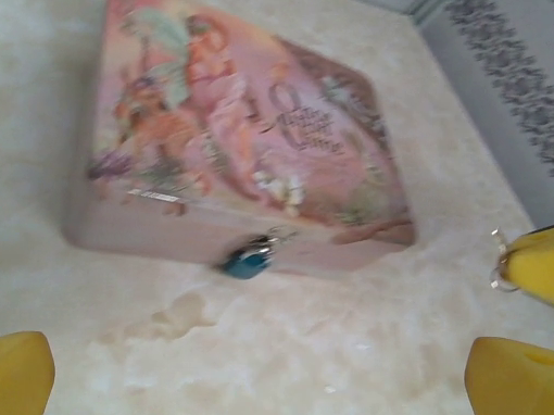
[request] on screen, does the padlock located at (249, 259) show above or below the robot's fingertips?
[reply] The padlock located at (249, 259) appears above the robot's fingertips in the image.
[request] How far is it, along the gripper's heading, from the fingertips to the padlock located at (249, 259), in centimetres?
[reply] The forward distance from the fingertips along the tool axis to the padlock located at (249, 259) is 18 cm.
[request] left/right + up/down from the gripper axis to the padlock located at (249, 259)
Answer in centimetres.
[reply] To center the padlock located at (249, 259) on the tool axis, the gripper moves 1 cm left and 9 cm down.
